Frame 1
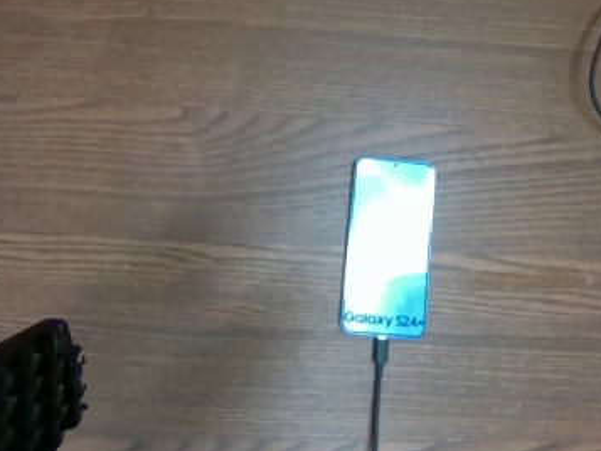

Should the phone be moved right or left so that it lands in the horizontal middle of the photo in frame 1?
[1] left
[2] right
1
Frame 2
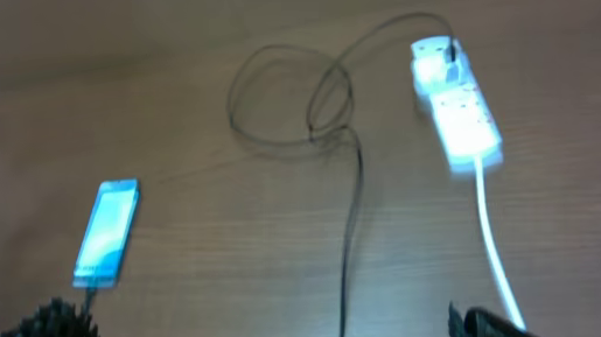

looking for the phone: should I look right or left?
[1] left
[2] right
1
